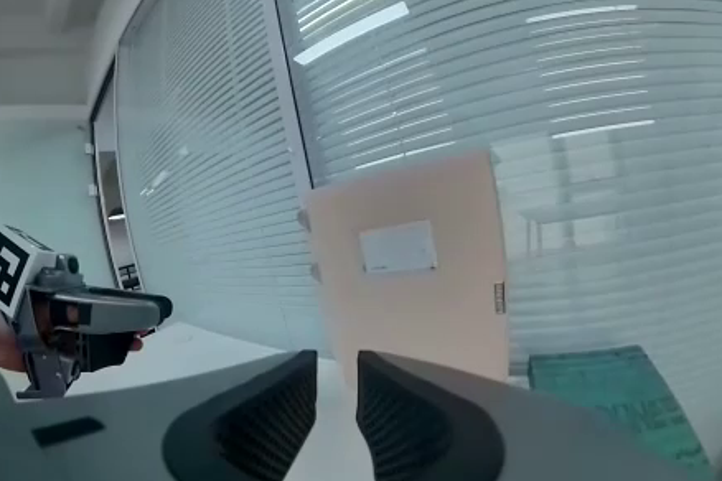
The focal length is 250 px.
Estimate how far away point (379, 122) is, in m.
0.360
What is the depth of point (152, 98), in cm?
74.3
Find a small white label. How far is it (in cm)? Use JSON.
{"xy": [398, 247], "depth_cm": 28.0}
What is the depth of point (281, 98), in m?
0.420
